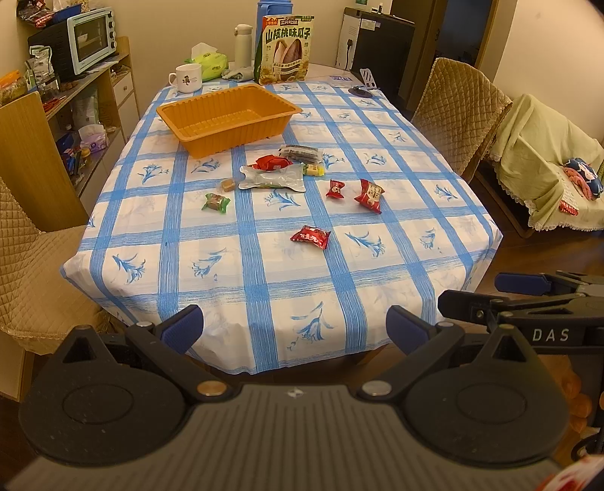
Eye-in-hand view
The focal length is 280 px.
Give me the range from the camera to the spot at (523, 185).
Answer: 152.1 cm
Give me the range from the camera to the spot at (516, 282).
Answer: 19.2 cm
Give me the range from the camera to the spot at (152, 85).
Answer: 134.0 cm
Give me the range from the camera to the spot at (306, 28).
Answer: 72.9 cm
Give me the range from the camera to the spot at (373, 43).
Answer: 108.1 cm
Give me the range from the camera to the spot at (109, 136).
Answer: 112.6 cm
